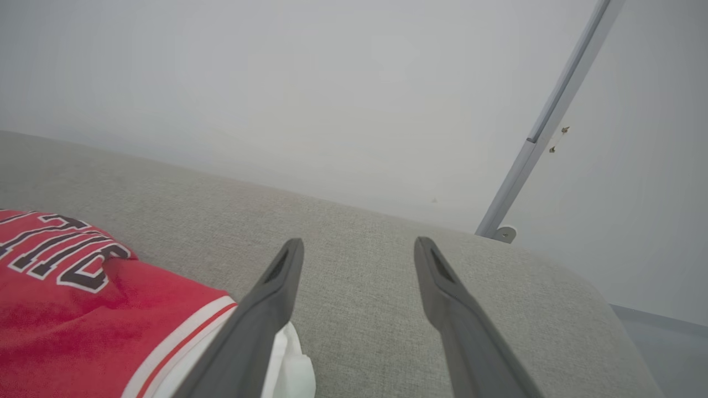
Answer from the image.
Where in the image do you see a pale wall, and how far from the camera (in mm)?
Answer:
(332, 83), 452 millimetres
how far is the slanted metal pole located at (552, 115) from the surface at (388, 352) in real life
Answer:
about 480 millimetres
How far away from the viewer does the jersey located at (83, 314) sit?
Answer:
about 164 millimetres
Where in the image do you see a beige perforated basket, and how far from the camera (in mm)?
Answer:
no beige perforated basket visible
